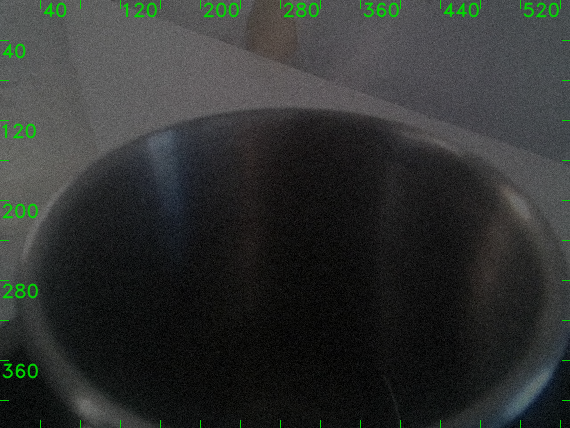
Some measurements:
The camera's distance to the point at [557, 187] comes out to 30.7 centimeters.
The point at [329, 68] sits 54.5 centimeters from the camera.
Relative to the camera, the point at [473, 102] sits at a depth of 42.8 centimeters.
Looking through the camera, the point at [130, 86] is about 47.1 centimeters away.
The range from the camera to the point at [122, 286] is 9.6 centimeters.
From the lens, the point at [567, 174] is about 32.1 centimeters away.
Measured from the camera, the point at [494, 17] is 38.9 centimeters away.
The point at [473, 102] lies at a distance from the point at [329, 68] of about 18.5 centimeters.
